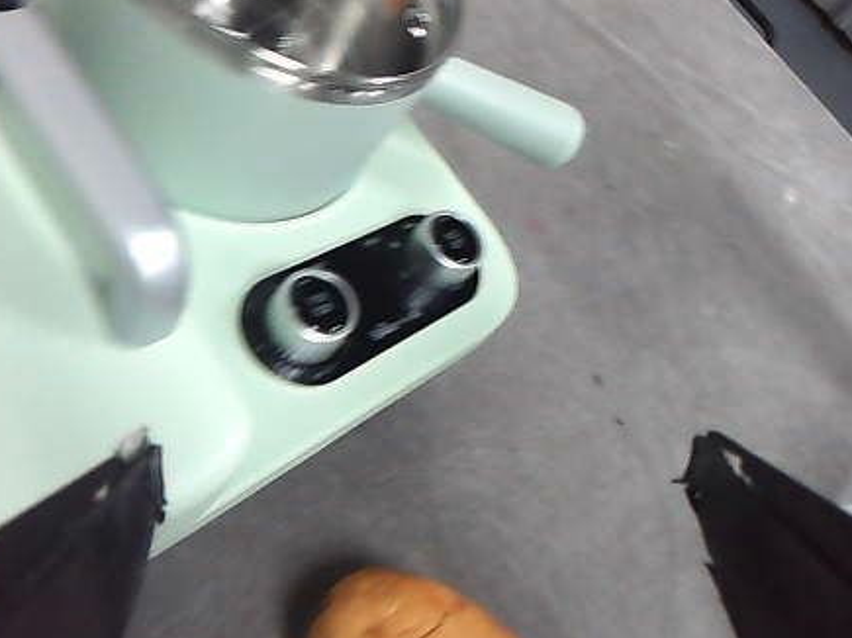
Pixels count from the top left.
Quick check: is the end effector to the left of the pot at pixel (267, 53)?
no

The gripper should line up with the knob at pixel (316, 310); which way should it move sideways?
left

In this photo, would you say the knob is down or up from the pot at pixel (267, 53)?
down

